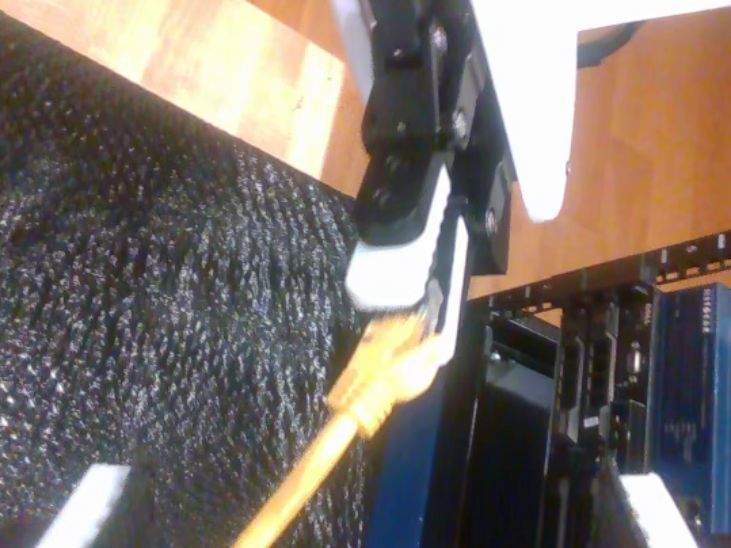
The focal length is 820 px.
<question>In this photo, does the point at (667, 175) lie less than 460 centimetres from the point the shot was taken from?</question>
<answer>yes</answer>
<question>In this photo, does the point at (3, 455) lie less than 66 centimetres from the point the shot was taken from?</question>
<answer>yes</answer>
<question>In this photo, does the point at (433, 444) lie less than 36 centimetres from the point the shot was taken from?</question>
<answer>no</answer>
<question>In this photo, does the point at (46, 214) lie less than 27 centimetres from the point the shot was taken from?</question>
<answer>no</answer>
